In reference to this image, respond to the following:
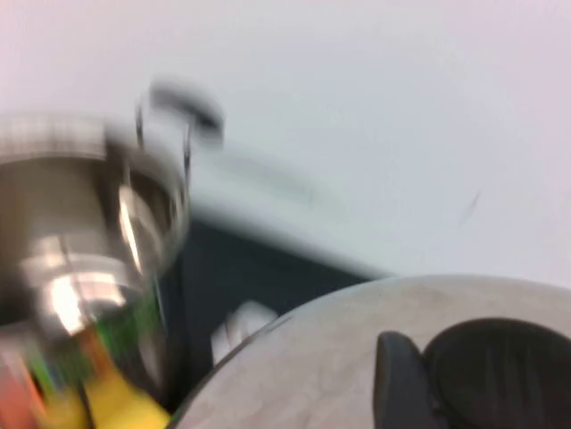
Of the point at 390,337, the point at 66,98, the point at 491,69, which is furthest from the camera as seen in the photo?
the point at 66,98

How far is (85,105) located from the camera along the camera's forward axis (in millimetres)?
635

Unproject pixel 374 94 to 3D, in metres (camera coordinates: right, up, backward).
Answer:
(0.078, 0.113, -0.466)

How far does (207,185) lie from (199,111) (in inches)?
3.43

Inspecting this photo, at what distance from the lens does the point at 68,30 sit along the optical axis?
0.590m

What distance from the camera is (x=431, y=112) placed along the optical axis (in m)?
0.450

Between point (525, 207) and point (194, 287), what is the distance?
0.988 ft

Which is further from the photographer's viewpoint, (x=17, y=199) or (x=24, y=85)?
(x=24, y=85)

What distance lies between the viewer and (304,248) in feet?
1.898

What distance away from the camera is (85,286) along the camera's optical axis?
0.480 meters

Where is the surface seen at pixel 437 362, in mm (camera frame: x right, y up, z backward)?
(33, -30, -119)

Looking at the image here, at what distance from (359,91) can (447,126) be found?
8.1 cm

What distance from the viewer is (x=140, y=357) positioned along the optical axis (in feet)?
1.130

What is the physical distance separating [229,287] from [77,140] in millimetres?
188

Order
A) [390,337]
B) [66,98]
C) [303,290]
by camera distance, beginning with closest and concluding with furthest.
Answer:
[390,337] → [303,290] → [66,98]

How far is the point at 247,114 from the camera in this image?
0.539 metres

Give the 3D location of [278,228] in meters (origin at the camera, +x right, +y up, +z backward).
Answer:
(-0.005, -0.002, -0.597)

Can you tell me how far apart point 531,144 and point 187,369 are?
322 mm

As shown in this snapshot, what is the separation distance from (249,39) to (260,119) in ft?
0.248

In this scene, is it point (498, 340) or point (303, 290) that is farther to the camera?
point (303, 290)

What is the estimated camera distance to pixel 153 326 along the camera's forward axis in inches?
13.59

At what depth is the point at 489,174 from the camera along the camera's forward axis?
0.452 metres

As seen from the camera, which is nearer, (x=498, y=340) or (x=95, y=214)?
(x=498, y=340)
